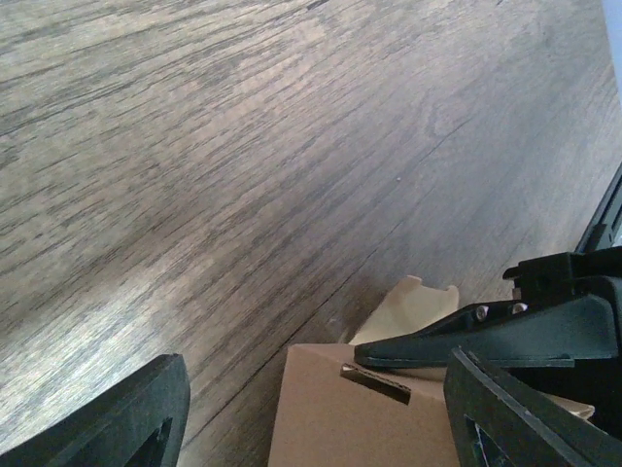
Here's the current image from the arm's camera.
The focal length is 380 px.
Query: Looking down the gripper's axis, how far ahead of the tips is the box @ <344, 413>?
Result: 0.7 in
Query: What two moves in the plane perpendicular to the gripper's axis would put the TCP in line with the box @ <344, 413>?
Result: right by 0.4 in, down by 1.3 in
